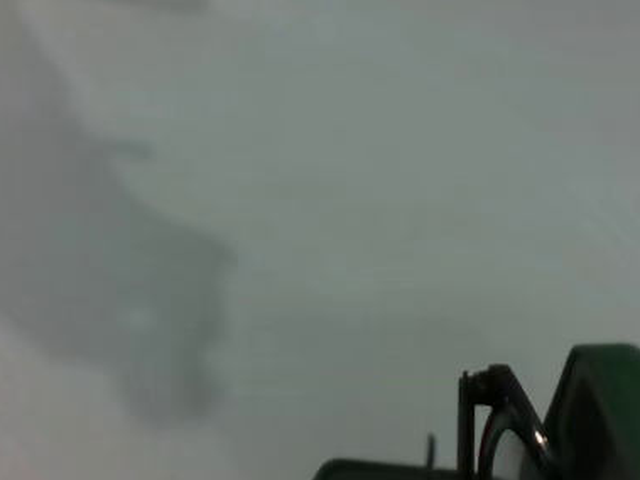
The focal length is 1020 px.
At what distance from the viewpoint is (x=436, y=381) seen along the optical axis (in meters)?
0.29

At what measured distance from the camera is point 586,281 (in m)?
0.35

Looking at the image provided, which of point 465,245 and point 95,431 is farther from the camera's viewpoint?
point 465,245

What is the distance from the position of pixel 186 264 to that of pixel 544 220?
14.3cm

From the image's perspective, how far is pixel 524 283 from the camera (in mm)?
340

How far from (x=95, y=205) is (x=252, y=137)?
0.217 feet

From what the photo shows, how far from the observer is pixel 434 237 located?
13.39 inches

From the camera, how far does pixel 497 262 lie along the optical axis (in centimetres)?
34.3

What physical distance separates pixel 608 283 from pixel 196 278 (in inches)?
5.99

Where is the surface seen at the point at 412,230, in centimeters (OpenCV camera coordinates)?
(3.1, -0.3, 33.8)

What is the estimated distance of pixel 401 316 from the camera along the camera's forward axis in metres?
0.31

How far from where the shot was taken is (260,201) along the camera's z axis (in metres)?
0.32

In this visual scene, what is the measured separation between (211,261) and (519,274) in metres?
0.11

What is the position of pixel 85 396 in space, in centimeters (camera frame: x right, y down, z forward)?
(-5.7, 3.8, 25.1)

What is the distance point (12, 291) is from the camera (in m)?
0.27

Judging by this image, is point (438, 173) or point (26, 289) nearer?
point (26, 289)

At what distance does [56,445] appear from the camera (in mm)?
240

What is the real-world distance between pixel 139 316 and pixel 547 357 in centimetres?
12.9

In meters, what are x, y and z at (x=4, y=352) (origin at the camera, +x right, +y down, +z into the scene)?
(-0.077, 0.027, 0.252)

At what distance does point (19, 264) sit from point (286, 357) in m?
0.07
